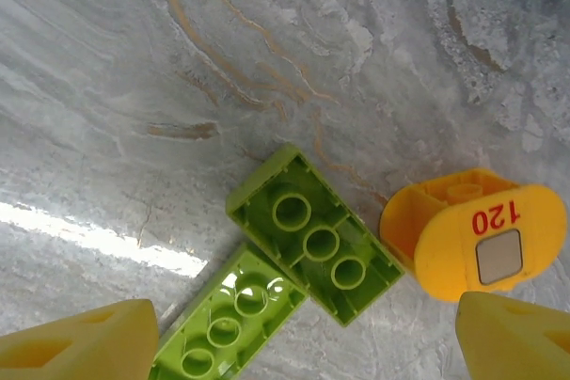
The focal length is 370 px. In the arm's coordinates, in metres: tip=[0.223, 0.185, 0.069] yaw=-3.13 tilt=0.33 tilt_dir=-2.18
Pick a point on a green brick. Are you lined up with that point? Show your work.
Green brick: at (285, 206)
Going straight down, the gripper lands at: (286, 260)
Error right in the image ≈ 0.001 m
Error up in the image ≈ 0.017 m
Image right, in the arm's axes = (cos(yaw), sin(yaw)) = (cos(-3.13), sin(-3.13)) = (-1.000, -0.012)
Image up, in the arm's axes = (-sin(yaw), cos(yaw)) = (0.012, -1.000)
Move = error right · image right + error up · image up = 0.001 · (-1.000, -0.012) + 0.017 · (0.012, -1.000) = (-0.001, -0.017) m
New position = tip + move = (0.223, 0.185) + (-0.001, -0.017) = (0.222, 0.168) m
Length of the move = √((-0.001)² + (-0.017)²) = 0.017 m
Lined up (within 0.02 m)? 0.017 < 0.02, so yes
